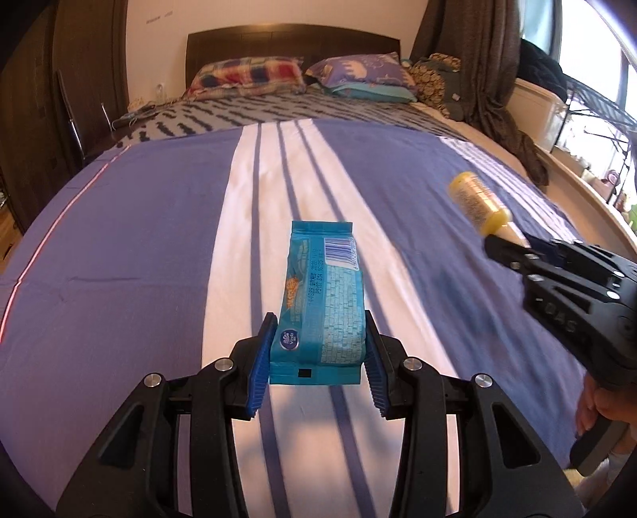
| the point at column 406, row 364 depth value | 7.2 centimetres |
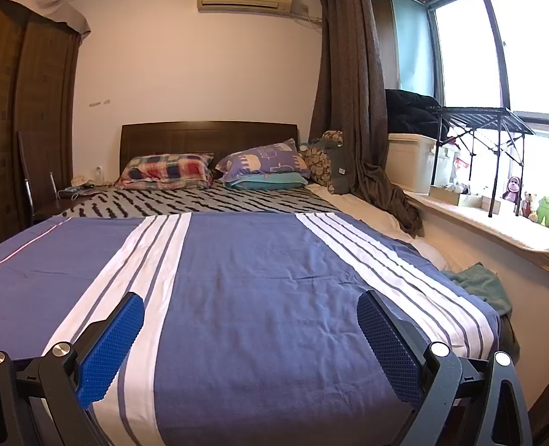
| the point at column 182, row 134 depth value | 192.6 centimetres |
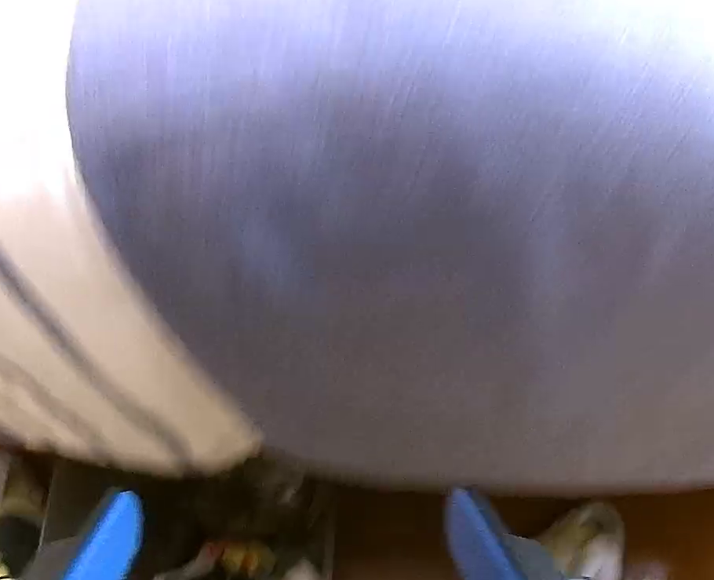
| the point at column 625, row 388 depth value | 14.8 centimetres |
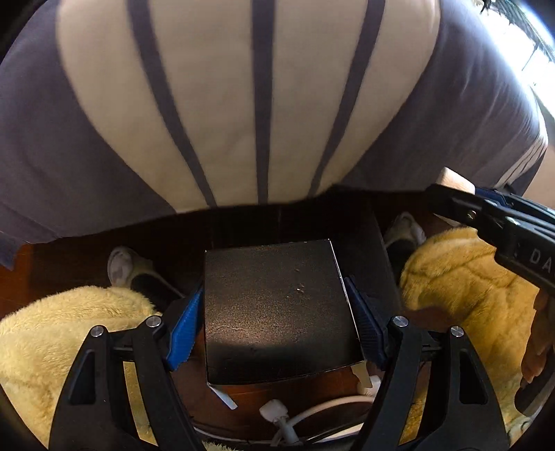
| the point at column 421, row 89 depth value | 9.9 centimetres |
